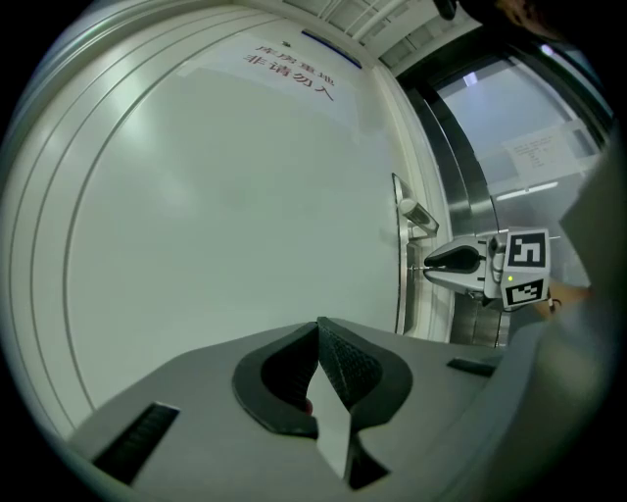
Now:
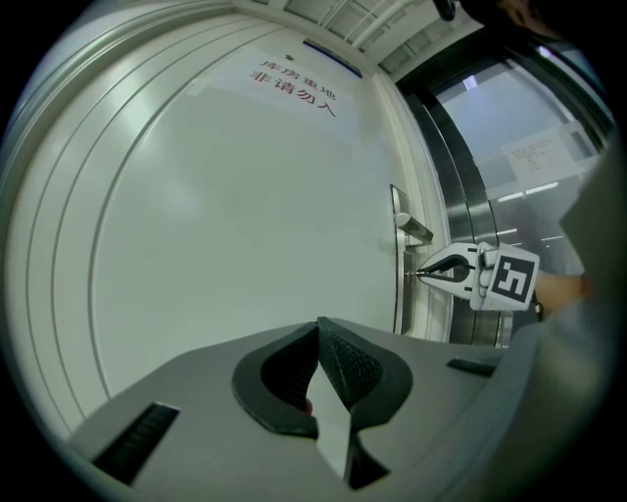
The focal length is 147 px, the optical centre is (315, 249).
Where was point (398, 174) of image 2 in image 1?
[400, 164]
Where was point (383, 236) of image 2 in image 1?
[385, 227]
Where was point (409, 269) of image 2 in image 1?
[413, 263]
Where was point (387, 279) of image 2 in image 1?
[389, 274]
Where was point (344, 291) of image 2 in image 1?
[343, 286]
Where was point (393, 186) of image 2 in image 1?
[395, 176]
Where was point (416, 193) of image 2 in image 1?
[419, 185]
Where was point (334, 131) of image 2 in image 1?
[333, 116]
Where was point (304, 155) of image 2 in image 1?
[299, 136]
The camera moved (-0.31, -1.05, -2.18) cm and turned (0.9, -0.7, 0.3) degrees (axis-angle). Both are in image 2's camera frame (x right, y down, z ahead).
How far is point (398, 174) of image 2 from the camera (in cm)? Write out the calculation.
Match in image 1: (400, 164)
Lens distortion: too large to triangulate
Estimated depth ≈ 33.4 cm
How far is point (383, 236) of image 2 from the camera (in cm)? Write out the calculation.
Match in image 1: (385, 227)
Lens distortion: small
Without the rotation = (385, 227) rotated by (-0.9, 0.7, -0.3) degrees = (387, 229)
Disparity in y = 229 - 236 = -7 px, too small to triangulate
Estimated depth ≈ 25.8 cm
